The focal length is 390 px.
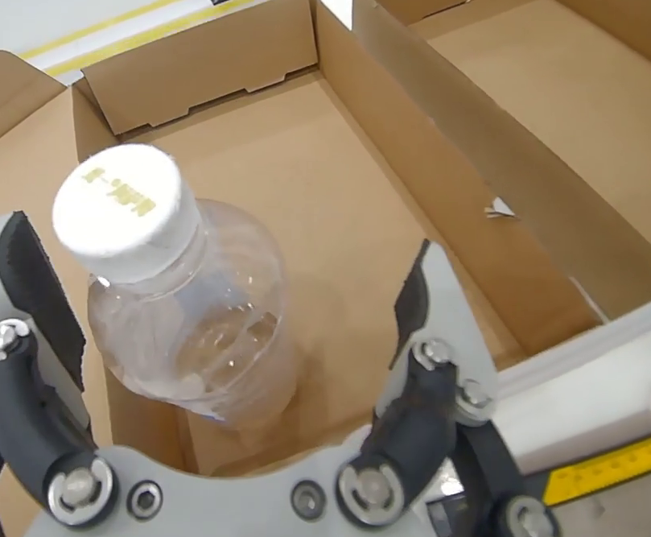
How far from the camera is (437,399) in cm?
8.6

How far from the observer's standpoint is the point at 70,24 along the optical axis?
1.65m

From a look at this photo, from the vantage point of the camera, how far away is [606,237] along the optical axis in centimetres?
22.5

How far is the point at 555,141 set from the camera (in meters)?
0.32

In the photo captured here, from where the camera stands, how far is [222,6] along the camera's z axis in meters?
1.86

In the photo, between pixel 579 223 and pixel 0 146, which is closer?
pixel 579 223

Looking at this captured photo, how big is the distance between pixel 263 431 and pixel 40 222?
193mm

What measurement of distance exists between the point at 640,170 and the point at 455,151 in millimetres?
167

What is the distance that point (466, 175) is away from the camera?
23.1 centimetres

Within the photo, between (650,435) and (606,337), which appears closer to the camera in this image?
(606,337)

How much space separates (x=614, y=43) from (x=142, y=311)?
1.505 feet

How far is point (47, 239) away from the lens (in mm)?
211

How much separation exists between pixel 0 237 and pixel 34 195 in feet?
0.64

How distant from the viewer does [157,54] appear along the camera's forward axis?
0.28m

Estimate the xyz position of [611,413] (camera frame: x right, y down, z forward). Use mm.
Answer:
(149, 75, 234)

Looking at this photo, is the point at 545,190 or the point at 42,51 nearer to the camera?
the point at 545,190

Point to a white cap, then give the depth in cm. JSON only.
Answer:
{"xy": [125, 212], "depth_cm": 7.2}

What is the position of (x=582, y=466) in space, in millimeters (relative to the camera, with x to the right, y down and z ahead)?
(123, 95, 215)

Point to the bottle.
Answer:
(203, 322)
